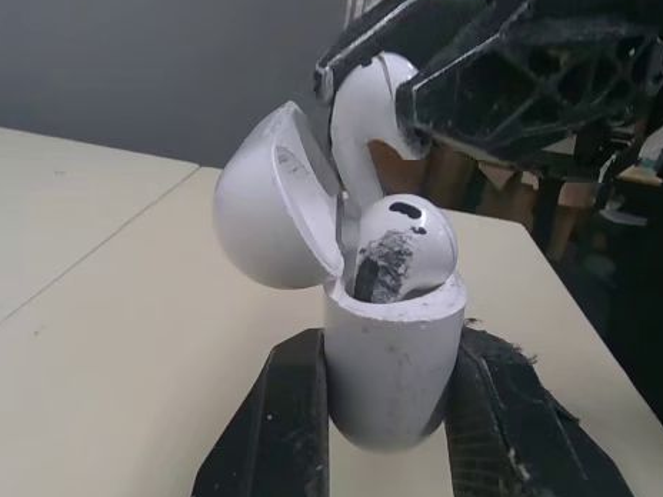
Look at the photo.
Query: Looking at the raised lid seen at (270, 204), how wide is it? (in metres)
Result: I'd put it at 0.018 metres.
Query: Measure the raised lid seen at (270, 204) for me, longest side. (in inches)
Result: Roughly 1.0 inches.
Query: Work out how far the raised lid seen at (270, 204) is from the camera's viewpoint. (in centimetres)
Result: The depth is 7.5 centimetres.
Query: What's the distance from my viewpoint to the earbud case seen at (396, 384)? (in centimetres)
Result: 7.7 centimetres, roughly.
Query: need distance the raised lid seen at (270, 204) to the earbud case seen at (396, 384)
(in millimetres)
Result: approx 30 millimetres
